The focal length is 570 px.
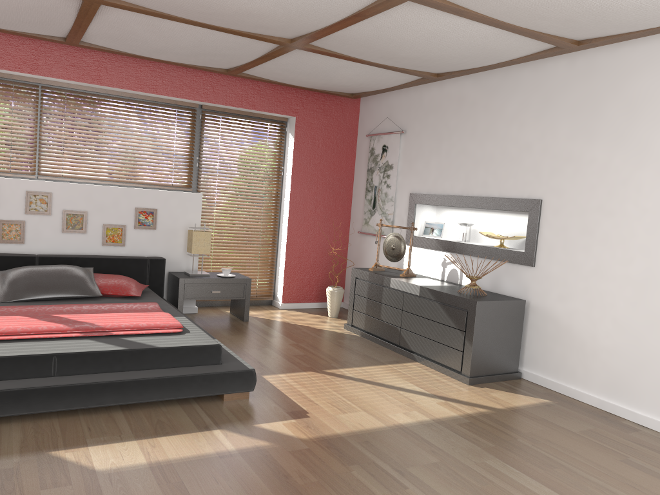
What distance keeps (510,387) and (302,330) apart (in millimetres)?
2000

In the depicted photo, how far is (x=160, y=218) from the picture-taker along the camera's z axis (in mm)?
5477

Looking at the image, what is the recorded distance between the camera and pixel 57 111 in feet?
17.2

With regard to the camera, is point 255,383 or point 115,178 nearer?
point 255,383

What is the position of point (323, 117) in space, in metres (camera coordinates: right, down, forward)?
(-0.07, -1.44, 6.33)

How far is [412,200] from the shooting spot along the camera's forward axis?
5613mm

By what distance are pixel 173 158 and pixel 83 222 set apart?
1.14 meters

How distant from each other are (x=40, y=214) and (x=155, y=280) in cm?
113

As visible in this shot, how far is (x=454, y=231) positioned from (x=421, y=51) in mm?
1994

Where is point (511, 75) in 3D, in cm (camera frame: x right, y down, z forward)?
(146, -138, 459)

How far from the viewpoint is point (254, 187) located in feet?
20.6

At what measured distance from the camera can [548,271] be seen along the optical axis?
13.9 ft

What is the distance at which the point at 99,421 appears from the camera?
116 inches

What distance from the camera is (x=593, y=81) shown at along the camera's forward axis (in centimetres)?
395

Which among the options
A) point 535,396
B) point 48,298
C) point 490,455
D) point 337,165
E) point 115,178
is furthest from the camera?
point 337,165

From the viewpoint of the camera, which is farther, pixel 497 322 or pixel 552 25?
pixel 497 322

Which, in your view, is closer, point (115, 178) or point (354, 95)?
point (115, 178)

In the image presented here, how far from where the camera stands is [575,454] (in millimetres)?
3037

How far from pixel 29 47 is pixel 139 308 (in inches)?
101

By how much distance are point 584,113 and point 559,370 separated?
72.1 inches

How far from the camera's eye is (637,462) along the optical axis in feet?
9.83

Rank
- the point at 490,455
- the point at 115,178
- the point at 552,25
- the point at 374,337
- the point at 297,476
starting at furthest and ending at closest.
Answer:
the point at 115,178 → the point at 374,337 → the point at 552,25 → the point at 490,455 → the point at 297,476

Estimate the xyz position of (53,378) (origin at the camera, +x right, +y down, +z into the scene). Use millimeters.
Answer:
(-1451, 686, 3004)
